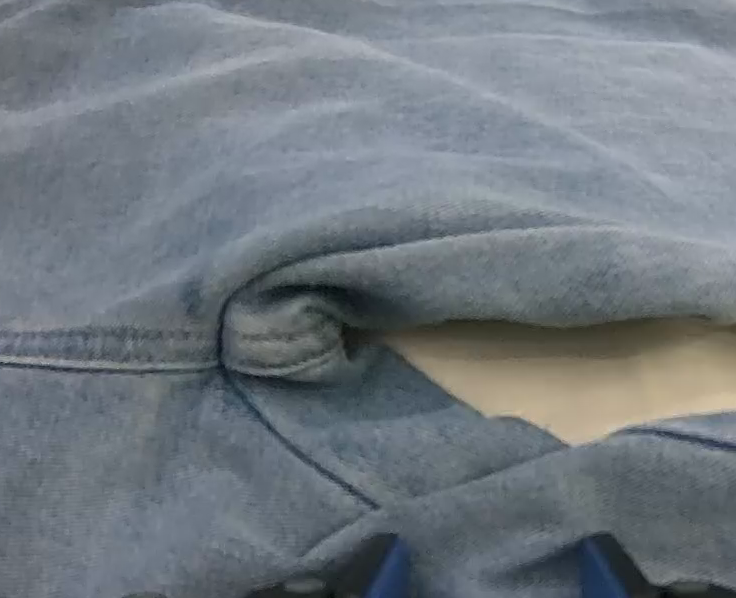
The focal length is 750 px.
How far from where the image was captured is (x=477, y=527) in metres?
0.131

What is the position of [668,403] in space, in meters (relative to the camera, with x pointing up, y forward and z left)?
(-0.025, 0.169, -0.074)

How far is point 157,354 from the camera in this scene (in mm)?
165

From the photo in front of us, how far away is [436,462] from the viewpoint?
0.475ft

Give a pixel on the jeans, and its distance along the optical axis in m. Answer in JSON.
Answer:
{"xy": [398, 95], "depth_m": 0.227}

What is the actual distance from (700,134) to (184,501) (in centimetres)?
22.1

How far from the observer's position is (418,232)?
159 mm

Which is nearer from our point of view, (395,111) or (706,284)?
(706,284)

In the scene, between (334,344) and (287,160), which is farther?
(287,160)

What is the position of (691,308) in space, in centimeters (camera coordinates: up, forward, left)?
(-0.1, 15.9, -7.5)

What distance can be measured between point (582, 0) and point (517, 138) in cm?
14.3

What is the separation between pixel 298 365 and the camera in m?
0.160

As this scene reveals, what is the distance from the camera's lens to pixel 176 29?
0.831 feet

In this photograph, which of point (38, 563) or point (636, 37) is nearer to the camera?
point (38, 563)

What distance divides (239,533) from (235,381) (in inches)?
1.42

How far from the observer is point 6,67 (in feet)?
0.807

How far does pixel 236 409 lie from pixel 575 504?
0.076m

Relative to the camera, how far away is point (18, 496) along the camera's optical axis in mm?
145
